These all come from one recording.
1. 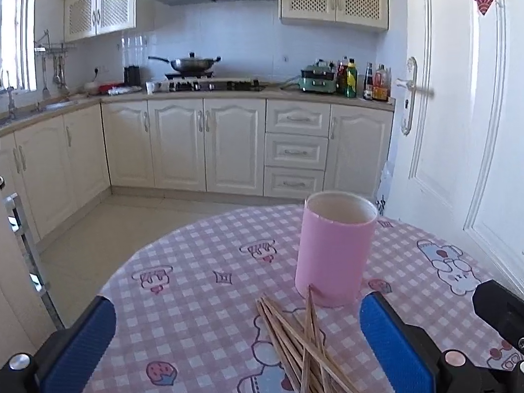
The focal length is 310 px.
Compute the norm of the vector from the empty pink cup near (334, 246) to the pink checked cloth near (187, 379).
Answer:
0.186 m
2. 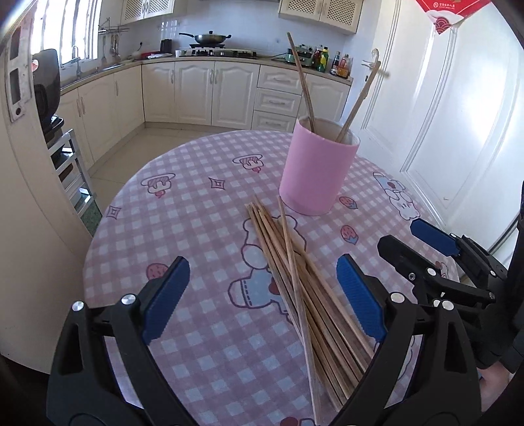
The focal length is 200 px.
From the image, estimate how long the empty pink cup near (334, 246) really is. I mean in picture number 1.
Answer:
0.133 m
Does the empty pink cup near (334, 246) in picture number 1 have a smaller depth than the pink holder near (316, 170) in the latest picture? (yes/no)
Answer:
no
